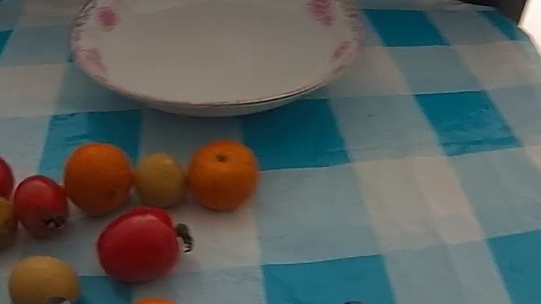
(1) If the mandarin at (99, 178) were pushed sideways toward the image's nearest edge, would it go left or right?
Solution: Left
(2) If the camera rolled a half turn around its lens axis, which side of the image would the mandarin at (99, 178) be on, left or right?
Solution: Right
